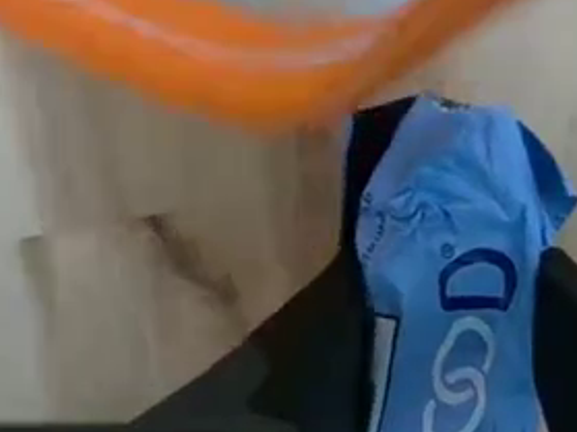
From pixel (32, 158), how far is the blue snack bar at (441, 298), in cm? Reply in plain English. In the real scene, pixel (32, 158) and the blue snack bar at (441, 298) are separated by 7.1 cm, point to point.
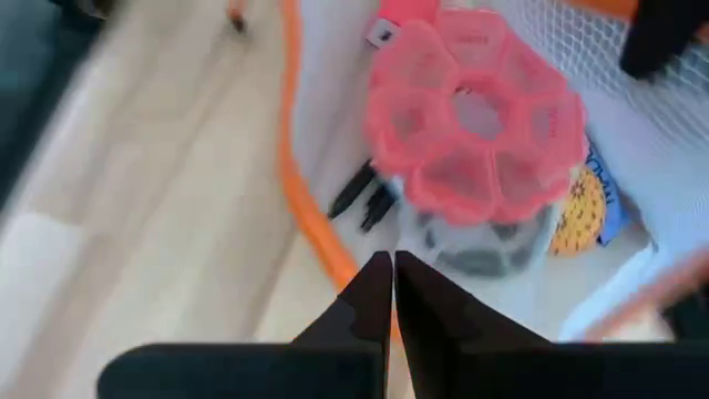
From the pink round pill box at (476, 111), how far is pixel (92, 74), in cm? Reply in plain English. In the real scene, the pink round pill box at (476, 111) and pixel (92, 74) are separated by 20.8 cm, point to point.
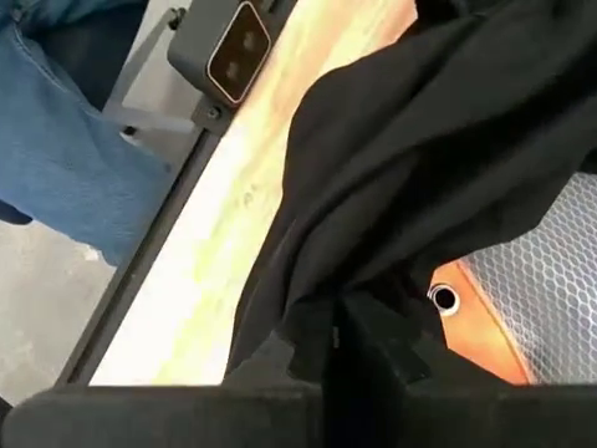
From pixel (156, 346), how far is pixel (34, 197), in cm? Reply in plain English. In the real scene, pixel (156, 346) and pixel (34, 197) are separated by 37.0 cm, point to point.
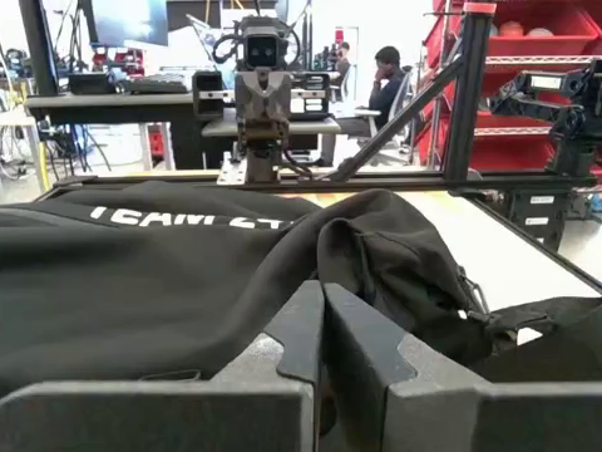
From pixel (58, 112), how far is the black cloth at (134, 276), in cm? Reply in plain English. In the real scene, pixel (58, 112) and the black cloth at (134, 276) are separated by 103.4 cm, point to point.
